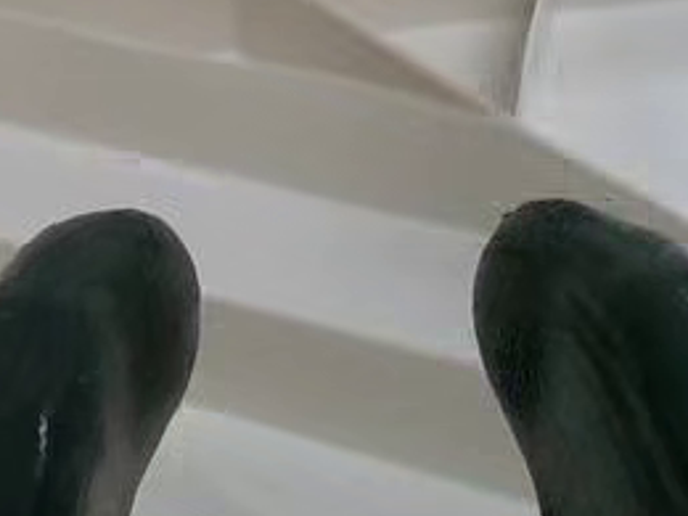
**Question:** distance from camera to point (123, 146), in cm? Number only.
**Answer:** 21.2

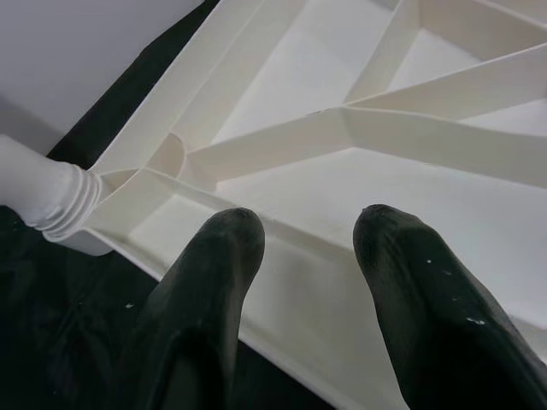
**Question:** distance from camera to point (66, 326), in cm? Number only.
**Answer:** 24.4

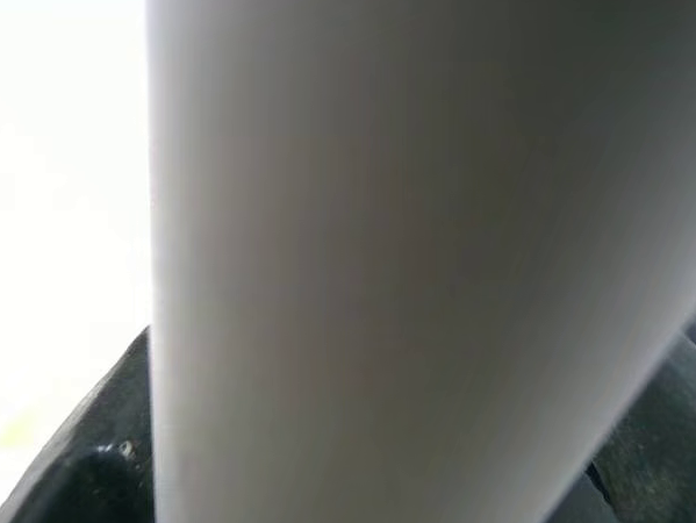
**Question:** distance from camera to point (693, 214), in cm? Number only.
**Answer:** 7.2

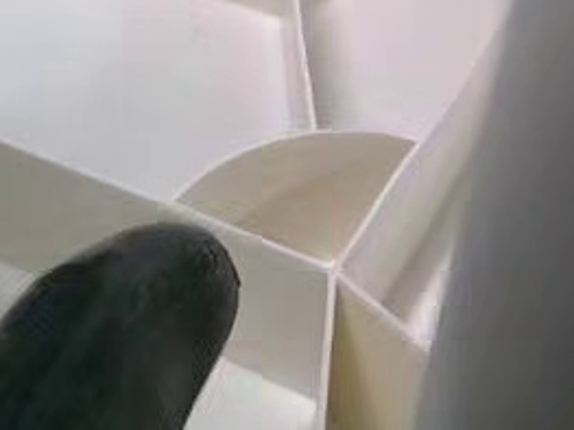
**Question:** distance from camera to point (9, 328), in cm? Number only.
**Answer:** 7.4

